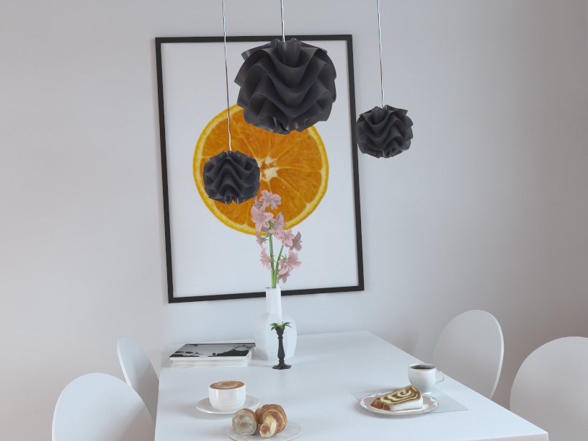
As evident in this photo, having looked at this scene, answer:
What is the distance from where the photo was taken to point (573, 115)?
2.84 metres

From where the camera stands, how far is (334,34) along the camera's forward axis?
8.68 ft

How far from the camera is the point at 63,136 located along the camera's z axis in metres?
2.44

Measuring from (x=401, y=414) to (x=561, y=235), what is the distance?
5.42ft

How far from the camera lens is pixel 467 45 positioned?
2752 mm

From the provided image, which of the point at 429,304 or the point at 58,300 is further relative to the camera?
the point at 429,304

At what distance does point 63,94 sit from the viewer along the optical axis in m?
2.44

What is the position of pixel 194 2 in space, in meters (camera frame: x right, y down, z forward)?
(-0.40, -0.87, 2.54)

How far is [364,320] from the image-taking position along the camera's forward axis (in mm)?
2668

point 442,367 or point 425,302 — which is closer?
point 442,367

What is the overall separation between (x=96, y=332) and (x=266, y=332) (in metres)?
0.76

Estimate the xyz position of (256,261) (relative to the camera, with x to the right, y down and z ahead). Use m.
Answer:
(-0.15, 0.17, 2.57)

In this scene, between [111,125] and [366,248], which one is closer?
[111,125]

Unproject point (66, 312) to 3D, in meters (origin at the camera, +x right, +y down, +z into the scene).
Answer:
(-0.89, 0.36, 2.44)

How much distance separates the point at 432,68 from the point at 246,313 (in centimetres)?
128

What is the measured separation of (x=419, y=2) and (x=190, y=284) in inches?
59.2

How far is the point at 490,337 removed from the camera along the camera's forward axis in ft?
7.60

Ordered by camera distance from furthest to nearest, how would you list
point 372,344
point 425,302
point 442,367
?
point 425,302
point 442,367
point 372,344

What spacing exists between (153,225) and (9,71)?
0.81 metres

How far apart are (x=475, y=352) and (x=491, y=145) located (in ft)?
2.96

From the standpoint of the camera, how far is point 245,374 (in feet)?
6.48

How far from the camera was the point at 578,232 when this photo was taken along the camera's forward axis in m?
2.85

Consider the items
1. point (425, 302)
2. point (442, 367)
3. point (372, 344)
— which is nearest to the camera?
point (372, 344)
